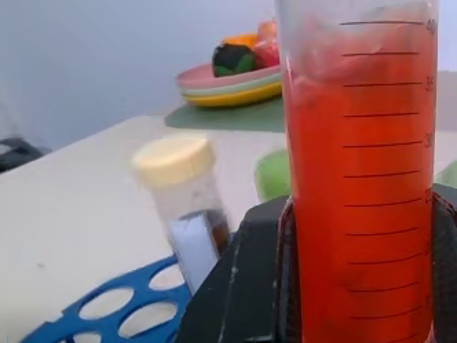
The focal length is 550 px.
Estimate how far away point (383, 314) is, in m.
0.094
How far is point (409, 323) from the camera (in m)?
0.096
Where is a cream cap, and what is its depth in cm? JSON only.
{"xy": [171, 160], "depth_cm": 21.9}
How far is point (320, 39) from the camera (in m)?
0.083
